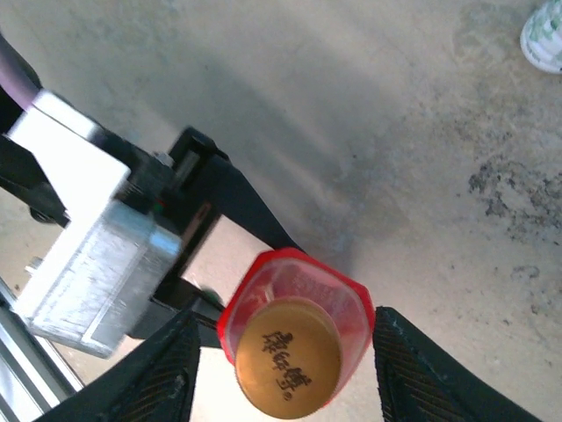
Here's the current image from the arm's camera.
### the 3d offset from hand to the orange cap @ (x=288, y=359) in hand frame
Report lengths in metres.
0.001 m to the right / 0.004 m down / 0.008 m back

